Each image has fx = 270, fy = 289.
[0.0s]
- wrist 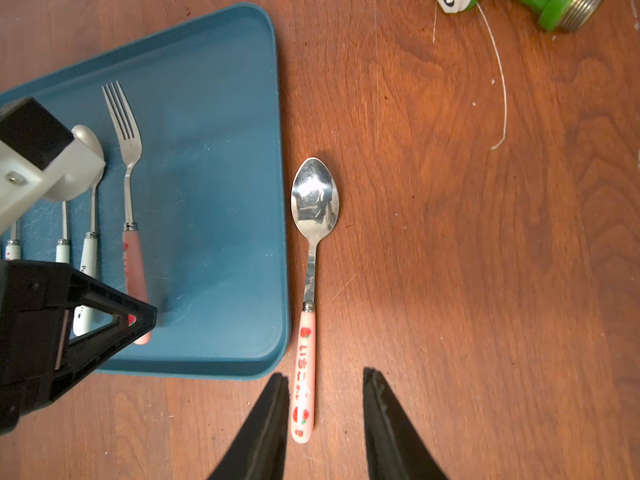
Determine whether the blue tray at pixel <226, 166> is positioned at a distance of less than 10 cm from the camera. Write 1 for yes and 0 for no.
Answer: 0
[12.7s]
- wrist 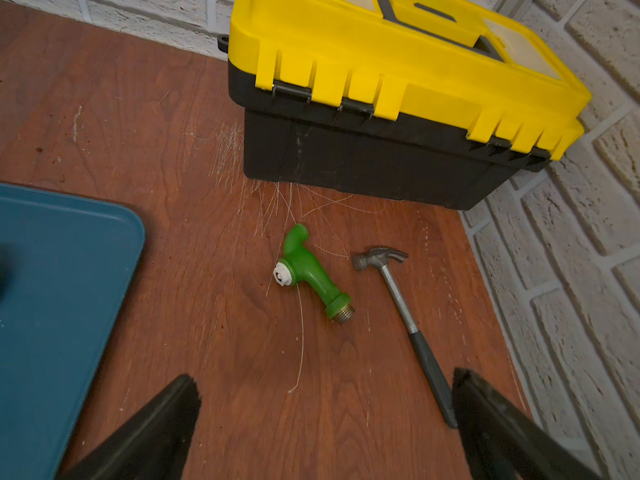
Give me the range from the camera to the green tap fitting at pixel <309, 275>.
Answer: 25.0 cm.
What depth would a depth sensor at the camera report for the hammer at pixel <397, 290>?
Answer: 28.5 cm.
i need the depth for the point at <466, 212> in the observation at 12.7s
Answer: 41.0 cm.
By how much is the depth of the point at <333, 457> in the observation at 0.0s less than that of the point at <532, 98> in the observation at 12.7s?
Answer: 6.2 cm.
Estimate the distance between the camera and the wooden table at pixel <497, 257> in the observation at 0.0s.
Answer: 15.5 cm.
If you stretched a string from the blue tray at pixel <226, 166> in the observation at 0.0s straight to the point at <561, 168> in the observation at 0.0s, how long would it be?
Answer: 22.1 cm.
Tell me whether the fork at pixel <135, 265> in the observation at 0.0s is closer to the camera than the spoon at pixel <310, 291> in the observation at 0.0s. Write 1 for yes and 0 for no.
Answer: 0
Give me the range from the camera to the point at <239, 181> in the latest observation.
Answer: 30.6 cm.
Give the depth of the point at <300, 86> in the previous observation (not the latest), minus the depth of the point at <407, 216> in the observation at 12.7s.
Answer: -15.8 cm.
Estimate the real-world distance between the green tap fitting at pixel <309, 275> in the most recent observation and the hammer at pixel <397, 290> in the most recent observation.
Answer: 10.1 cm.
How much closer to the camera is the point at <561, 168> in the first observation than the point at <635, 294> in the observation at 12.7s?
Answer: 8.5 cm.
